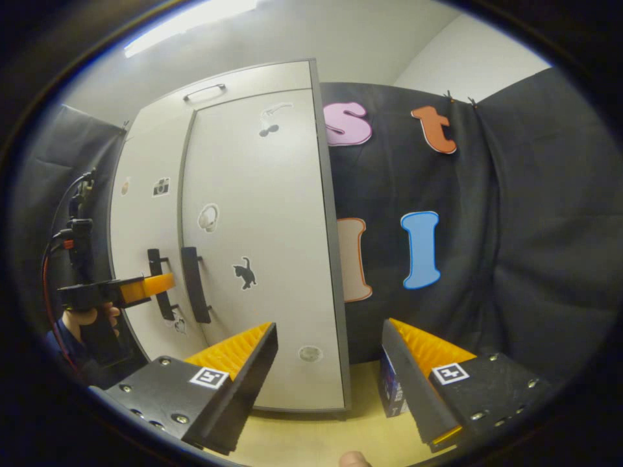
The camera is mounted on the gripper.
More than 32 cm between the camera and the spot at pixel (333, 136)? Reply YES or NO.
YES
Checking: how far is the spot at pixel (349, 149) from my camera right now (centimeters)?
62.7 cm
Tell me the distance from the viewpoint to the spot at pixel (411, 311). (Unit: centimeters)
63.1 cm
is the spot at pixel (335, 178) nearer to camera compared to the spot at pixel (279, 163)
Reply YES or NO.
NO
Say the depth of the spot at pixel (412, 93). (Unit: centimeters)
61.9 cm
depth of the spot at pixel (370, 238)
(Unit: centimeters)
63.5 cm
